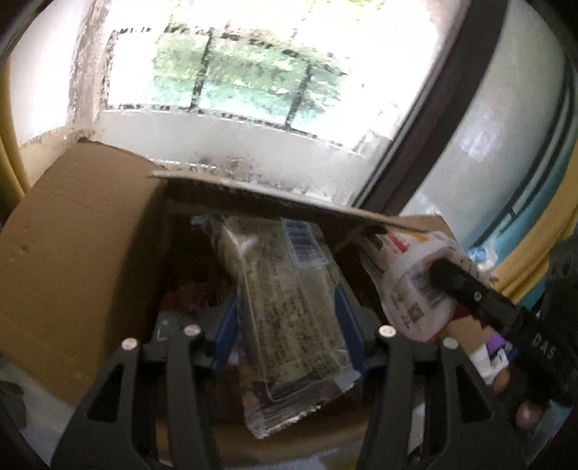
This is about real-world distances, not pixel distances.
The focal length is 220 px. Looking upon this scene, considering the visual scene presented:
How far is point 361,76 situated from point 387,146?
14.4cm

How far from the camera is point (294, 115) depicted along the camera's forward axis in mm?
268

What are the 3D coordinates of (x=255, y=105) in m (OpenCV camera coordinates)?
(-0.040, -0.162, 0.245)

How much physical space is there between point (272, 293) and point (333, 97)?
0.870 feet

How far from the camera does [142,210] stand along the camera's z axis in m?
0.146

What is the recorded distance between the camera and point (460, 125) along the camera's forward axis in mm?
261

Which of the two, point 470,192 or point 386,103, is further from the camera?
point 470,192

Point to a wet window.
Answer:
(235, 72)

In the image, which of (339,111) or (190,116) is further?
(339,111)

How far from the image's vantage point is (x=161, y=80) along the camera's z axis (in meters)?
0.185

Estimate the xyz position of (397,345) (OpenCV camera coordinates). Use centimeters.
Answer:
(4.1, 4.2, 6.8)

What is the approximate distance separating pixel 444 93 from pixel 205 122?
0.362 m

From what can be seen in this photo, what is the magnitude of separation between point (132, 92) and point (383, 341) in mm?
332

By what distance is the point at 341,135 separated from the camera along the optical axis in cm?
30.7

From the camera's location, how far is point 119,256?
0.112m

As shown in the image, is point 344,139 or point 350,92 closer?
point 350,92

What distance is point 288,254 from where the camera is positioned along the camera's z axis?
15.0cm

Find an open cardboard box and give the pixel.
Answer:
(72, 253)

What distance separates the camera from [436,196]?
421mm
